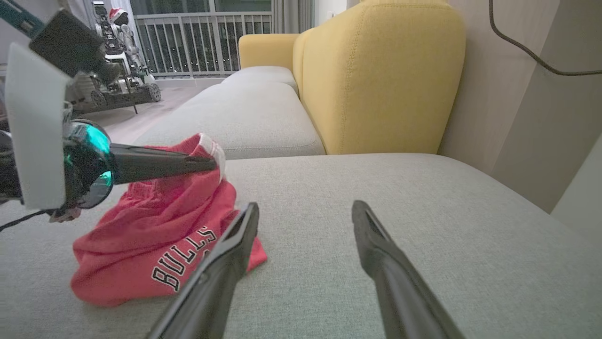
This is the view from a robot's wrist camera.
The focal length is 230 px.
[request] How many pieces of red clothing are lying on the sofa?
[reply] Just one.
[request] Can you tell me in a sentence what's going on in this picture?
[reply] A robot gripper on the left is holding a red piece of clothing marked "BULLS" on a light grey sofa with a yellow back, while another gripper's two dark fingers reach in from the bottom.
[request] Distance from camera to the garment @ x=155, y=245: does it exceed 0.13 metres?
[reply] Yep
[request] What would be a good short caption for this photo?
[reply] Robot grippers handling a red Bulls garment on a grey and yellow sofa.
